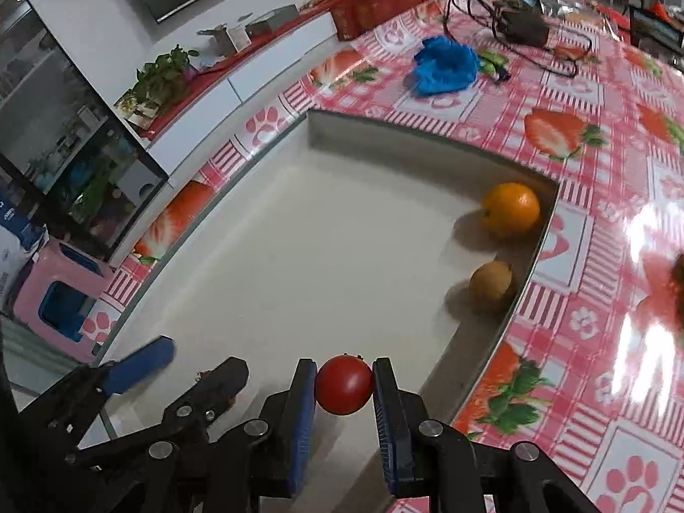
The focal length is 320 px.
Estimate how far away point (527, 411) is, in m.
0.129
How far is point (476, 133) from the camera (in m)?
0.222
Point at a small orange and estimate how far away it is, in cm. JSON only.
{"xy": [510, 204], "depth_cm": 15.1}
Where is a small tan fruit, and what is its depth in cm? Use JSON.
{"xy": [493, 282], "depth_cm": 14.0}
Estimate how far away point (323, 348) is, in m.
0.173
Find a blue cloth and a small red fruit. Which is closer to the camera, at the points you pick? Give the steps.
Blue cloth: at (448, 65), depth ≈ 26.4 cm
Small red fruit: at (345, 376), depth ≈ 10.9 cm
Comparison: 10.9 < 26.4
Closer: small red fruit
